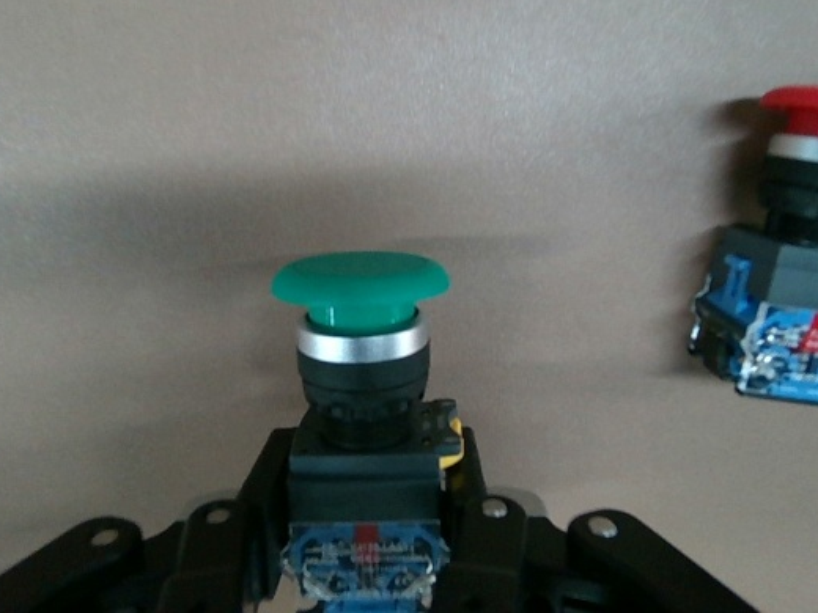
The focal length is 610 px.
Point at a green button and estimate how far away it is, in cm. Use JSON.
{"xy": [353, 291], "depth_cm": 12.6}
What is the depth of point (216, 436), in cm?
17.4
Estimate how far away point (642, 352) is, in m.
0.175
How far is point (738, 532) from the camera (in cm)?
18.6
